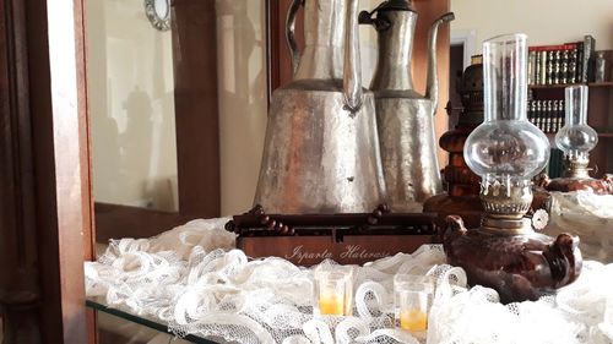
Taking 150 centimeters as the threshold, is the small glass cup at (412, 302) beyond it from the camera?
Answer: no
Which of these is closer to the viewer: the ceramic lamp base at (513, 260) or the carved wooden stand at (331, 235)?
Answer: the ceramic lamp base
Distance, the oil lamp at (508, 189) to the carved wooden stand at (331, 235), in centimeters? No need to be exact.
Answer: 27 centimeters
